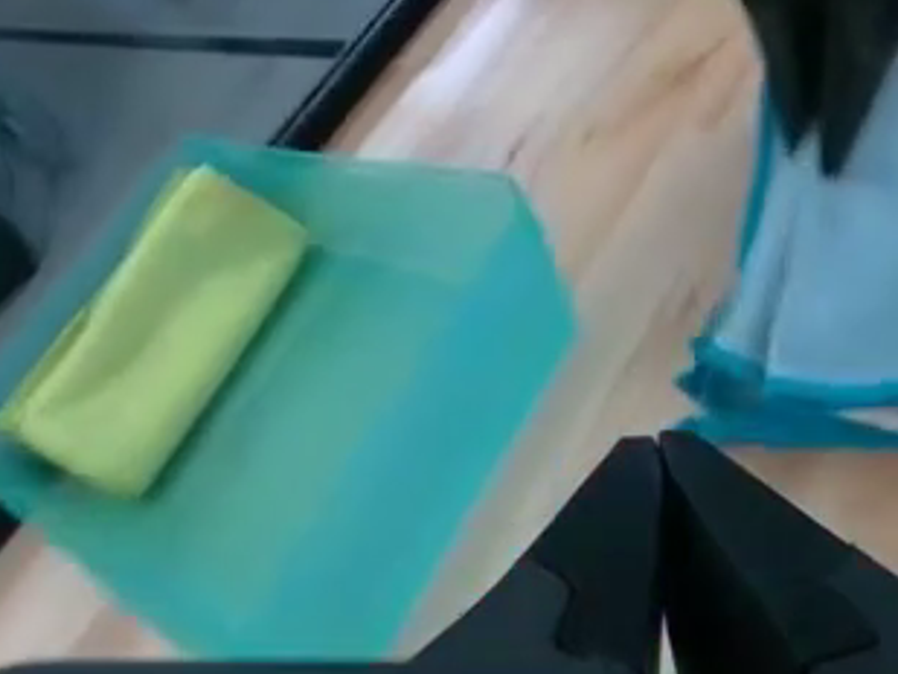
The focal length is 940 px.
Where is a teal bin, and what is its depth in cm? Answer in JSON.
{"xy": [364, 518], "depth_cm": 30.3}
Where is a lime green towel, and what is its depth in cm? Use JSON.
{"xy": [120, 387], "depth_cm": 42.6}
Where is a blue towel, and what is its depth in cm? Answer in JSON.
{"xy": [882, 344], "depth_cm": 27.0}
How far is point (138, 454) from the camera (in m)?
0.419
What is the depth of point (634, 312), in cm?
36.3
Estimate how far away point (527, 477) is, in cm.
33.9
